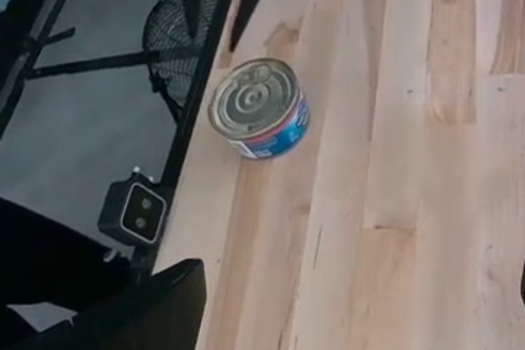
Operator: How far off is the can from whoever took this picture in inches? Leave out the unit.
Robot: 16.1
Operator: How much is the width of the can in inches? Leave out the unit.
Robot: 3.2
